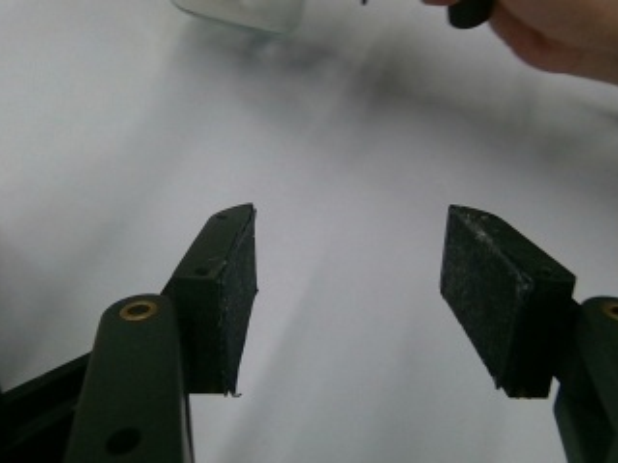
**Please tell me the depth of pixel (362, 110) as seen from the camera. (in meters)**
Approximately 0.259 m.

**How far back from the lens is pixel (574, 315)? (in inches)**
It's about 2.9 in away.

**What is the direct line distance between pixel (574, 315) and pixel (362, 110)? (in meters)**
Roughly 0.207 m.

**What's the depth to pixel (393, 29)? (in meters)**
Pixel (393, 29) sits about 0.300 m away.

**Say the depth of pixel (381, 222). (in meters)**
Close to 0.226 m.

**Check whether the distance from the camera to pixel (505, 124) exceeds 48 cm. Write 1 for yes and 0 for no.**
0

